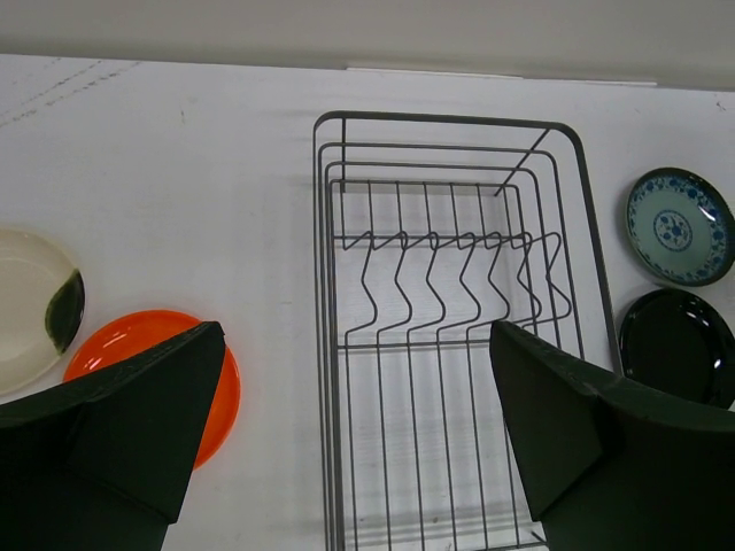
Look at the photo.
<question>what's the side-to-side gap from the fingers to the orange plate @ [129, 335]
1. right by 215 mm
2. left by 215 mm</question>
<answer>2. left by 215 mm</answer>
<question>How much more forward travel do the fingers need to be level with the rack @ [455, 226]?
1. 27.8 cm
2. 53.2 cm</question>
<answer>1. 27.8 cm</answer>
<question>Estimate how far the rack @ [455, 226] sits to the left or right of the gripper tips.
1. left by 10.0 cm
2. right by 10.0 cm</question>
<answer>2. right by 10.0 cm</answer>
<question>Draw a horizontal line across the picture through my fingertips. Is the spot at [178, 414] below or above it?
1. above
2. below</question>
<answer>2. below</answer>
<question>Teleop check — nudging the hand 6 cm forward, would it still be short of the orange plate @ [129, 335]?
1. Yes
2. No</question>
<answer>1. Yes</answer>
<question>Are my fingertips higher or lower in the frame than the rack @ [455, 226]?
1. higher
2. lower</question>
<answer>2. lower</answer>
